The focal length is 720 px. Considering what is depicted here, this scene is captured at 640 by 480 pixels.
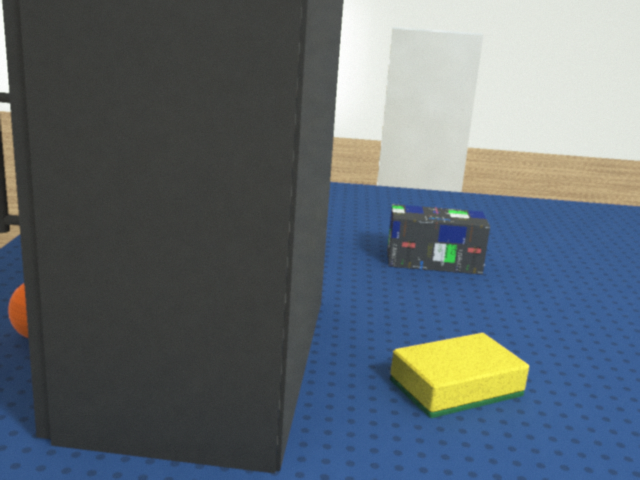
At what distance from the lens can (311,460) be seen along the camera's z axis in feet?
1.946

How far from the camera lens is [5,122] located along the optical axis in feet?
16.648

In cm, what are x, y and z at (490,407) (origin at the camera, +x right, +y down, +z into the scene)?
(16.2, 15.9, 68.6)

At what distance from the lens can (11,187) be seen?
3675 millimetres

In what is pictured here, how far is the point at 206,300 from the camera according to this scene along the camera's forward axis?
529 mm

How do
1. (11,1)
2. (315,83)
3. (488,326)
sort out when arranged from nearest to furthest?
(11,1) → (315,83) → (488,326)

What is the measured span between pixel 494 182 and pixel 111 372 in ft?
13.408

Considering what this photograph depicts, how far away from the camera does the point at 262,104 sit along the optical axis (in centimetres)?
47.6

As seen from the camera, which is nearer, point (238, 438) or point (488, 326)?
point (238, 438)

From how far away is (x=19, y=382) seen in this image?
26.45 inches

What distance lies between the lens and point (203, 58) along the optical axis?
1.541ft

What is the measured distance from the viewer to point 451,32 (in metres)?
2.648

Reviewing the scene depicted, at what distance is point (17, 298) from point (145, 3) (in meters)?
0.385

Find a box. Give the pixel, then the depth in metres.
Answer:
(437,239), 0.987 metres

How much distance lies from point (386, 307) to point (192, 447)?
0.366 metres

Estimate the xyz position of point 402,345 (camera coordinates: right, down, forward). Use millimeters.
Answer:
(90, 116, 791)

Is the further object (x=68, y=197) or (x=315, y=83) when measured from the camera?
(x=315, y=83)

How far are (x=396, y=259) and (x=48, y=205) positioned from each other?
1.877 feet
